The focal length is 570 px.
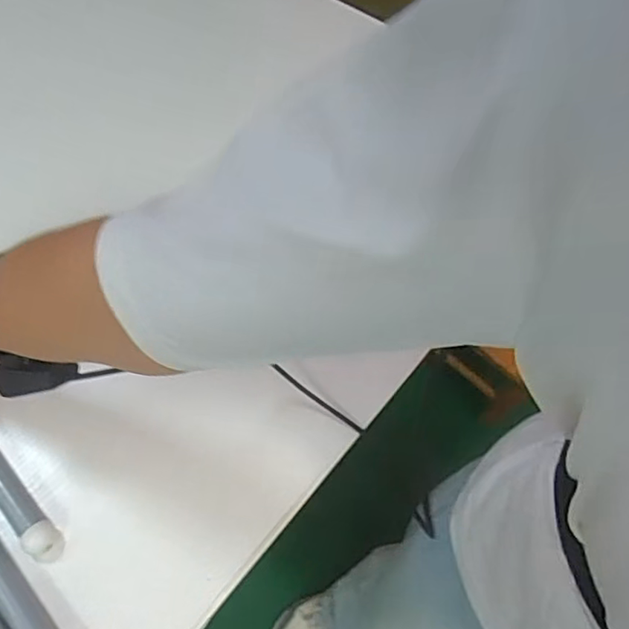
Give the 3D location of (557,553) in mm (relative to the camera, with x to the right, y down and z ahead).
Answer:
(188, 192, 493)

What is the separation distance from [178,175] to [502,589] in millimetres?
1395

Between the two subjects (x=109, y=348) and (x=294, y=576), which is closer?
(x=109, y=348)

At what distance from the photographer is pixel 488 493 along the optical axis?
0.561m

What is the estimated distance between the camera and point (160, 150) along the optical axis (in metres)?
1.540

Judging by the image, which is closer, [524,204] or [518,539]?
[518,539]

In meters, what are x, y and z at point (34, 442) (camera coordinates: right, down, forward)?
(-0.268, 0.122, 0.498)

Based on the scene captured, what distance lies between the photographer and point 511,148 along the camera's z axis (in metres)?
0.613

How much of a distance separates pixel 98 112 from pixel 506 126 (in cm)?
113.6

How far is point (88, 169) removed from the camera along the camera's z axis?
148.8 cm

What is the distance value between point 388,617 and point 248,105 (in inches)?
47.86

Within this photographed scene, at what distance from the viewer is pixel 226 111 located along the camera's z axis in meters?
1.480

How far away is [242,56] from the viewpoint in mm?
1342

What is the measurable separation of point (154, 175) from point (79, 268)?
1.438 metres

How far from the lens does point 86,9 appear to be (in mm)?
1193

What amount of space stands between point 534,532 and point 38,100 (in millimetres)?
1373

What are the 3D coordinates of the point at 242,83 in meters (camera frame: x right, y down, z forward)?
(-0.194, -0.585, 1.429)

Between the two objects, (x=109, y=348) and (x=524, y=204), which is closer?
(x=109, y=348)

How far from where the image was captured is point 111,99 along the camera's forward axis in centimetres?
136.5

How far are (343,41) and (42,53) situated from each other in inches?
28.11

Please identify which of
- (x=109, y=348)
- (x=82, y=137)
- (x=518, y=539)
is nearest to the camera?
(x=109, y=348)

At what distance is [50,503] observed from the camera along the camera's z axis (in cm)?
47.3

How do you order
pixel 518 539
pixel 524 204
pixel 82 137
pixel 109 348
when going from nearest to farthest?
pixel 109 348
pixel 518 539
pixel 524 204
pixel 82 137
